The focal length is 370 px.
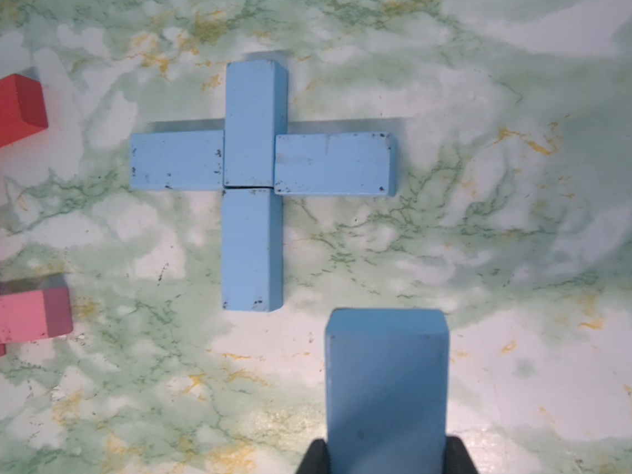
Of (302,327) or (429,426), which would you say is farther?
(302,327)

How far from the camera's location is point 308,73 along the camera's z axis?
205mm

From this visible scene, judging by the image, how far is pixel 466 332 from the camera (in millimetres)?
174

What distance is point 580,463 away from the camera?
0.154 meters

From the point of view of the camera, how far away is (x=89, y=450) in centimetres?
25.7

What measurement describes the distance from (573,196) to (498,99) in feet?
0.183

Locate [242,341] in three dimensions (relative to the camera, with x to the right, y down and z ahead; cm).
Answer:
(-3.9, 5.5, 21.8)

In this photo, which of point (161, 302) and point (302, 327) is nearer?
point (302, 327)

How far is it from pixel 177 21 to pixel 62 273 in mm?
164

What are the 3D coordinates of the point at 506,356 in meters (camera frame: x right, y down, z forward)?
(0.093, 0.054, 0.167)

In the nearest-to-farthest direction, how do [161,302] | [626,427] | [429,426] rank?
1. [429,426]
2. [626,427]
3. [161,302]

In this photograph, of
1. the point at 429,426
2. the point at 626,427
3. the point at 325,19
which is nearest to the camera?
the point at 429,426

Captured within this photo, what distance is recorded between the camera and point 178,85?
23.5 cm

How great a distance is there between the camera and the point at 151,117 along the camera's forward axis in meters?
0.242

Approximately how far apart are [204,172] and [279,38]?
0.080m

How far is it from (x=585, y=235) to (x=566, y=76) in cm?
7.0

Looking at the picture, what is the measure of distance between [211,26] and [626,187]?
9.07 inches

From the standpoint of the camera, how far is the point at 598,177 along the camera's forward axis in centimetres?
15.4

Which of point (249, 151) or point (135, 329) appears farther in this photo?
point (135, 329)

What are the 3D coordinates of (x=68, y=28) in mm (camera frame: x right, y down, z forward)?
(-152, -122, 264)

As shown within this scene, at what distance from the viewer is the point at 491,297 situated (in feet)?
0.557

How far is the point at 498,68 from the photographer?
0.559 ft

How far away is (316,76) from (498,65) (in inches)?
3.64
